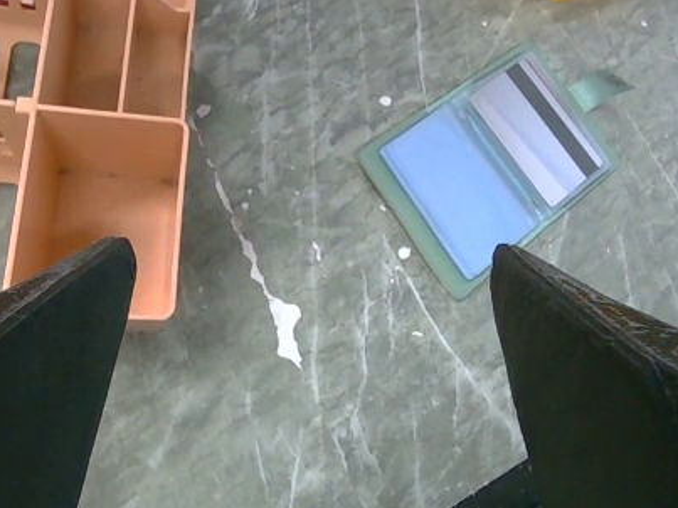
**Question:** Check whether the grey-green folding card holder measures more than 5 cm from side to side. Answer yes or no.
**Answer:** yes

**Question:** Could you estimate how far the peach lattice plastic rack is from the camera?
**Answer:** 31.5 cm

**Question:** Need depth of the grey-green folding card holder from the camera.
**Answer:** 40.4 cm

